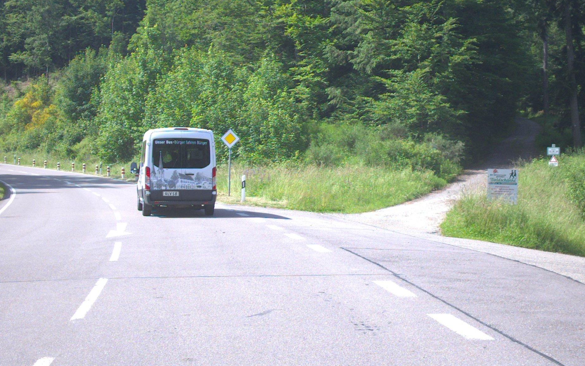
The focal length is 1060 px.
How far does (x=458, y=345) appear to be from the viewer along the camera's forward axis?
9020 mm

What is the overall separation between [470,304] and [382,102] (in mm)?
50833

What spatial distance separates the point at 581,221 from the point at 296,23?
44758mm

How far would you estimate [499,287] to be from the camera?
1336 cm

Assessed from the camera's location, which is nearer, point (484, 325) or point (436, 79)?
point (484, 325)

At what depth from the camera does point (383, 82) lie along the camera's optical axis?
214 ft

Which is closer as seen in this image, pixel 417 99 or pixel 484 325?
pixel 484 325

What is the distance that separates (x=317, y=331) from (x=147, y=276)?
5.12 m

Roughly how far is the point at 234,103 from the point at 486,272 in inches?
1818

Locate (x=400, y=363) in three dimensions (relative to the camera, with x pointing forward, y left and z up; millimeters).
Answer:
(8147, -828, -1376)

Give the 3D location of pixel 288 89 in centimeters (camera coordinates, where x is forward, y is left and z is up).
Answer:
(6436, 23, 563)

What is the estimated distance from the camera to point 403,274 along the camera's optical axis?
14.6 m

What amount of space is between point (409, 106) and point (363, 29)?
28.5 ft

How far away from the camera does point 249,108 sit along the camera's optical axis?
209 ft

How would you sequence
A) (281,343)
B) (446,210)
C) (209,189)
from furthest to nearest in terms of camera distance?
(446,210), (209,189), (281,343)

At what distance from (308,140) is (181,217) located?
3144 cm

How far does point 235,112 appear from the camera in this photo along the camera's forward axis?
60420 millimetres

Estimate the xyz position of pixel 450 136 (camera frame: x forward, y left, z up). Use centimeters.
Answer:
(5669, -842, 245)

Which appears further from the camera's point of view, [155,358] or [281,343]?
[281,343]

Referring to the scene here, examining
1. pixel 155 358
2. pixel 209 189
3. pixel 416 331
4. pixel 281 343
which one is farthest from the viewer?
pixel 209 189

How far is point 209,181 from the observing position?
1123 inches

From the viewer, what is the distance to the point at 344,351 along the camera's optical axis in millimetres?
8635

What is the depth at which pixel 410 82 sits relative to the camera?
6014 cm
